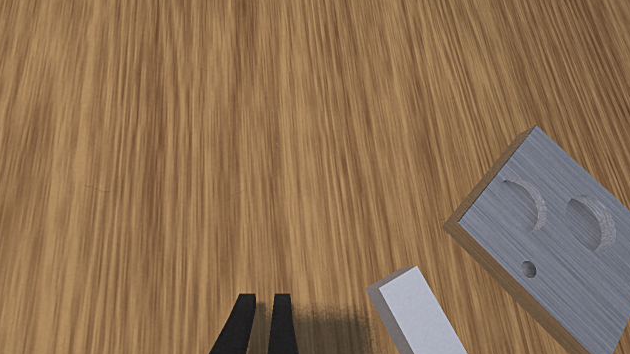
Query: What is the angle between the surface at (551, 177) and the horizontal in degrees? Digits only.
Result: 0
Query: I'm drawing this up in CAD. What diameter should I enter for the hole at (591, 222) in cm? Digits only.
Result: 3.5
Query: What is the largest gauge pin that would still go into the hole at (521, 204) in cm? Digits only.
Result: 3.3
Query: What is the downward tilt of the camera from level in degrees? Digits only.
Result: 65
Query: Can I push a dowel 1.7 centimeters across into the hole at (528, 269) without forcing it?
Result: nope
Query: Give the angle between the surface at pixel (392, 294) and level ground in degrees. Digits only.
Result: 0
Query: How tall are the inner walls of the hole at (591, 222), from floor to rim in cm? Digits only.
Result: 0.8
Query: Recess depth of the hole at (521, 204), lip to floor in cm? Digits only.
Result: 0.6
